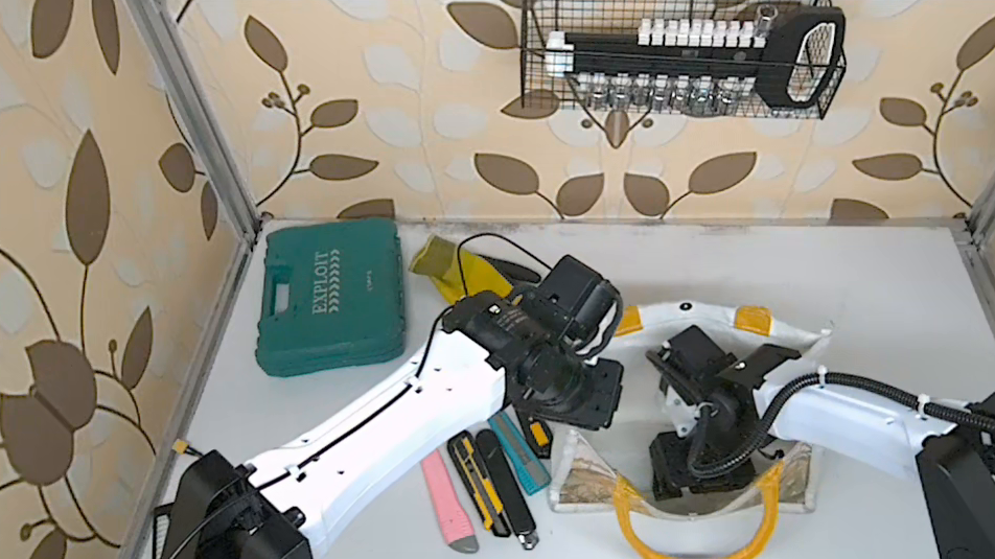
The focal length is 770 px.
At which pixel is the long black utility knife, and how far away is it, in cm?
(521, 521), 90.6 cm
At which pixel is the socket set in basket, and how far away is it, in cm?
(785, 56), 84.5 cm
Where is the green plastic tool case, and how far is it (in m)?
(330, 292), 1.081 m
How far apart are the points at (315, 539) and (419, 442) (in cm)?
9.2
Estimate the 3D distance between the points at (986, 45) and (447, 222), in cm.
81.2
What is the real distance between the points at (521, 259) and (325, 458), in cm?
72.2
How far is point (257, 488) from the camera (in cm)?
45.6
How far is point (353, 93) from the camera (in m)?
1.084
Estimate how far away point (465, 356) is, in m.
0.553
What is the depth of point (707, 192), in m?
1.234
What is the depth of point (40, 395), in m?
0.794
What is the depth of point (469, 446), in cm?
96.4
